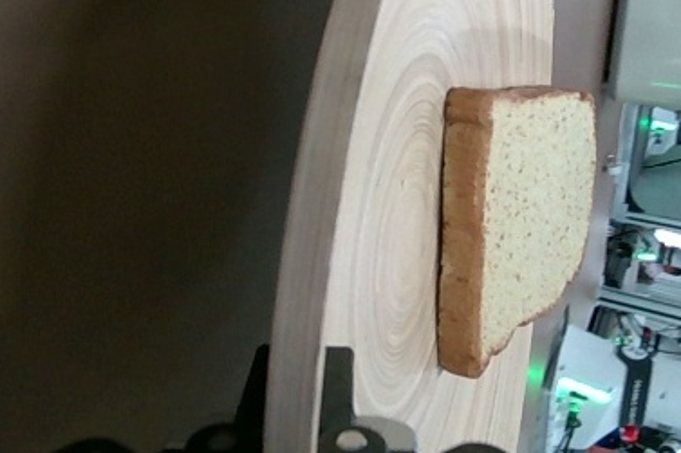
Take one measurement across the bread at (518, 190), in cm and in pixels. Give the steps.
Actual size ~ 9.5 cm
Opposite edges: (513, 331), (522, 89)
Size in pixels = sqrt((522 - 513)**2 + (331 - 89)**2) = 242 px
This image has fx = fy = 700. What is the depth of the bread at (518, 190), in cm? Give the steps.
Distance from the camera = focal length * actual size / size in pixels = 700 * 9.5 / 242 = 27.5 cm
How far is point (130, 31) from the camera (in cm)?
18.5
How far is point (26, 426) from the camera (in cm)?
17.3
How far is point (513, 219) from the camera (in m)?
0.262
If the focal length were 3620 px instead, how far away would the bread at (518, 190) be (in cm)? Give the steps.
Distance from the camera = focal length * actual size / size in pixels = 3620 * 9.5 / 242 = 142.1 cm
